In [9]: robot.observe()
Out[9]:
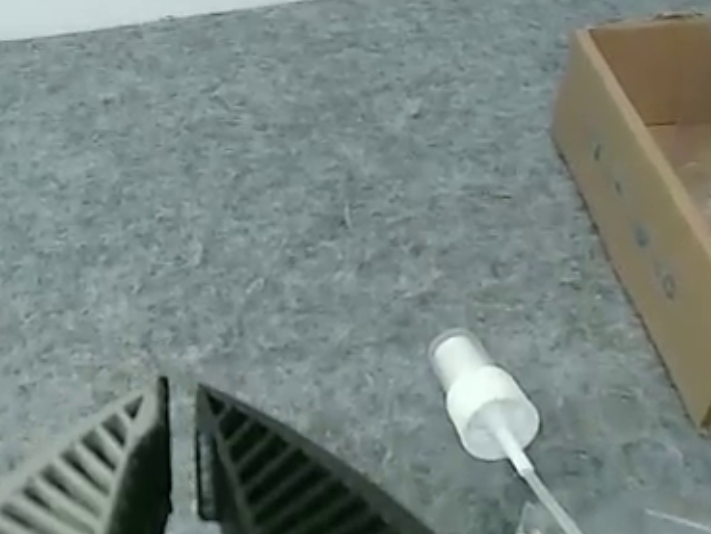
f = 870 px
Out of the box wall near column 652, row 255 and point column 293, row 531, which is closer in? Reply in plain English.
Between the box wall near column 652, row 255 and point column 293, row 531, the one that comes first in depth is point column 293, row 531.
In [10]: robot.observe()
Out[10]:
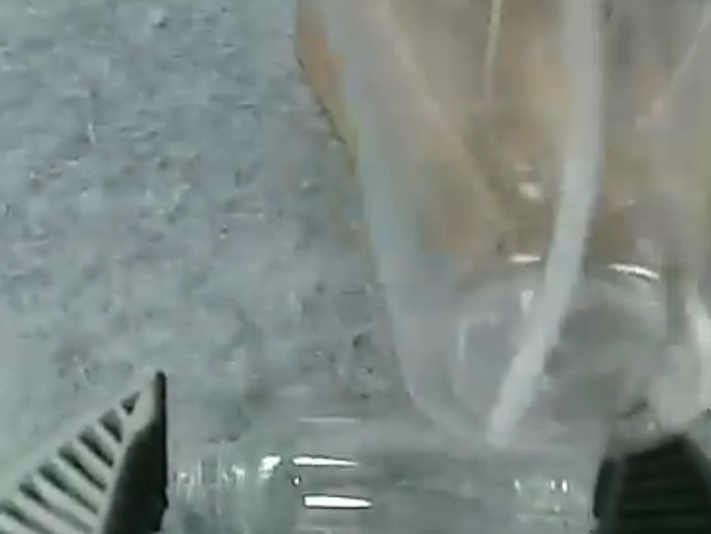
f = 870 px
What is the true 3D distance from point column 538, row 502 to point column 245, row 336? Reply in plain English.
A string stretched from point column 538, row 502 to point column 245, row 336 would measure 9.4cm.
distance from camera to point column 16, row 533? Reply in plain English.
Point column 16, row 533 has a depth from the camera of 8.9cm.
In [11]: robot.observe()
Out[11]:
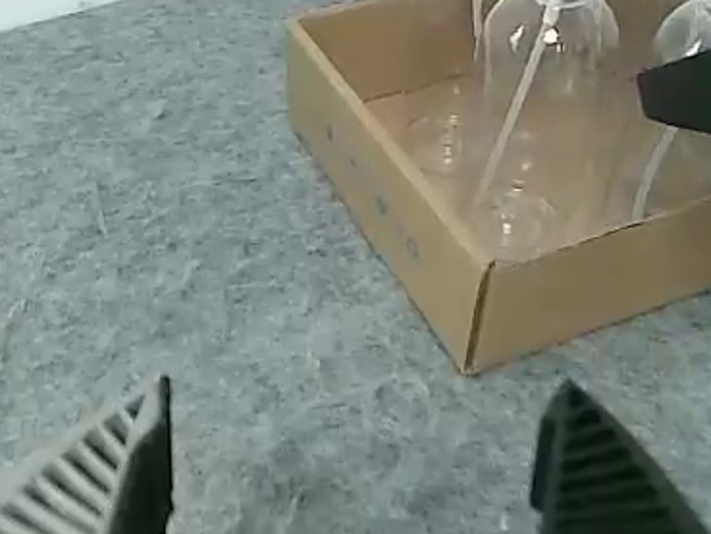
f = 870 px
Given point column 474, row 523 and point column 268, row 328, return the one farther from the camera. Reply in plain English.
Ranking point column 474, row 523 and point column 268, row 328 by depth, the farther comes out as point column 268, row 328.
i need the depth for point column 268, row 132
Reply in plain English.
The depth of point column 268, row 132 is 33.8cm.
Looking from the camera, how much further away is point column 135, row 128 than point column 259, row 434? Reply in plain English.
The depth of point column 135, row 128 minus the depth of point column 259, row 434 comes out to 9.0cm.
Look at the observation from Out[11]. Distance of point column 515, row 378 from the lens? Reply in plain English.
Point column 515, row 378 lies at roughly 26.2cm from the camera.
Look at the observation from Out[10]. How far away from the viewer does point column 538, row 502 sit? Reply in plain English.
Point column 538, row 502 lies at roughly 24.2cm from the camera.
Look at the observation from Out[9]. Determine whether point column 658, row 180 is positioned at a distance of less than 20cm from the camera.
no
